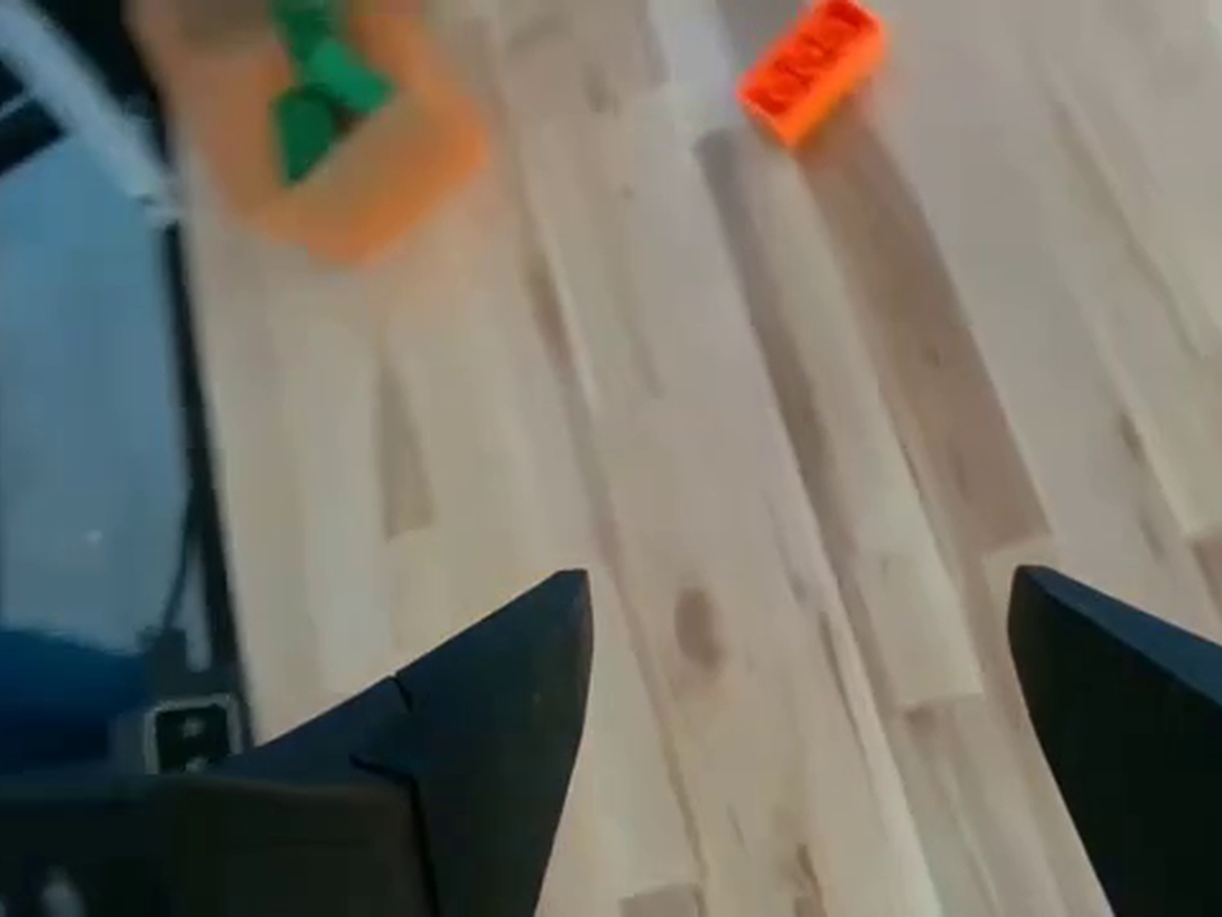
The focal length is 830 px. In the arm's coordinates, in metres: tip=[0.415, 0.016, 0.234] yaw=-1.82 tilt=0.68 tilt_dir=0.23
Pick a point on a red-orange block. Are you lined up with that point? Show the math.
Red-orange block: at (813, 67)
Spot straight below the gripper: (965, 634)
Gap right in the image ≈ -0.049 m
Gap up in the image ≈ 0.248 m
Image right, in the arm's axes = (cos(yaw), sin(yaw)) = (cos(-1.82), sin(-1.82)) = (-0.247, -0.969)
Image up, in the arm's axes = (-sin(yaw), cos(yaw)) = (0.969, -0.247)
Move = gap right × image right + gap up × image up = -0.049 × (-0.247, -0.969) + 0.248 × (0.969, -0.247) = (0.252, -0.014) m
New position = tip + move = (0.415, 0.016) + (0.252, -0.014) = (0.667, 0.002) m
Length of the move = √(0.252² + (-0.014)²) = 0.252 m
Lined up (within 0.02 m)? 0.252 ≥ 0.02, so no
